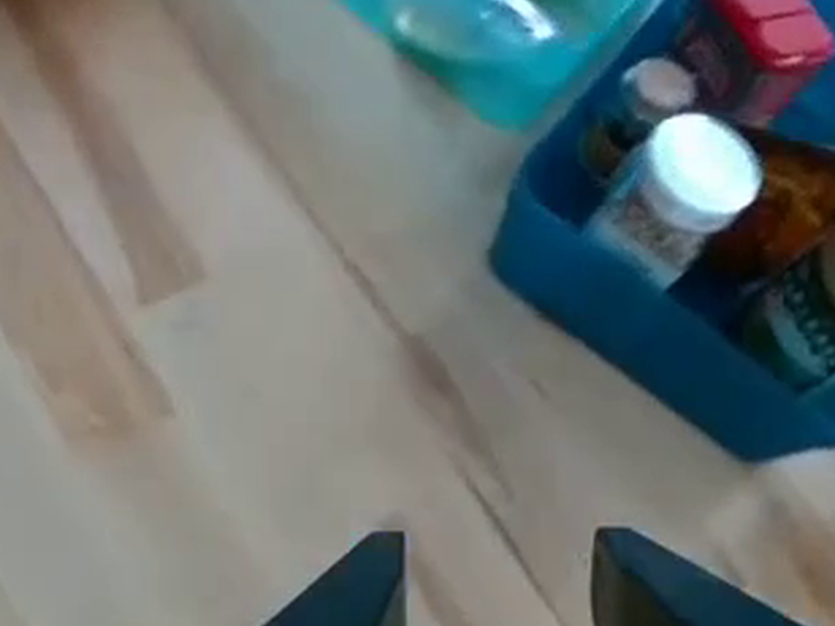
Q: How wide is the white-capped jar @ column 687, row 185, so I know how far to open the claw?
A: Approximately 4.2 centimeters
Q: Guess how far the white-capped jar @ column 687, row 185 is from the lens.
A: Approximately 32.7 centimeters
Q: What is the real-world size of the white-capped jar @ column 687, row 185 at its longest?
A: Approximately 6.1 centimeters
